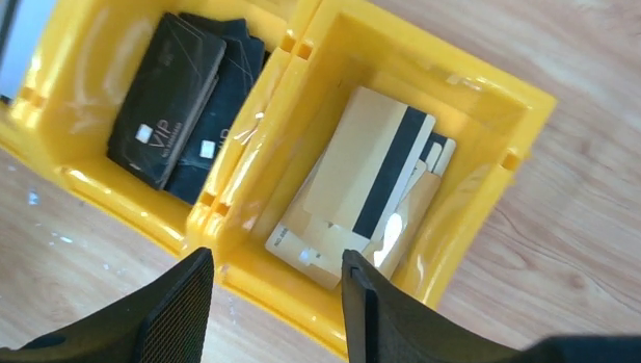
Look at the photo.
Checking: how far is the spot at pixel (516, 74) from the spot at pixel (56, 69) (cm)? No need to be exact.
about 27 cm
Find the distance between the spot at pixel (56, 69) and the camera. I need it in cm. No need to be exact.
about 24 cm
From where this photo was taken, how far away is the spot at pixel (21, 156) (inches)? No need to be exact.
about 11 in
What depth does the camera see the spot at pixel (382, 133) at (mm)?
about 282 mm
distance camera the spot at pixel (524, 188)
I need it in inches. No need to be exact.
about 11 in
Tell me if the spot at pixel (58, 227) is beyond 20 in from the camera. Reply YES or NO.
NO
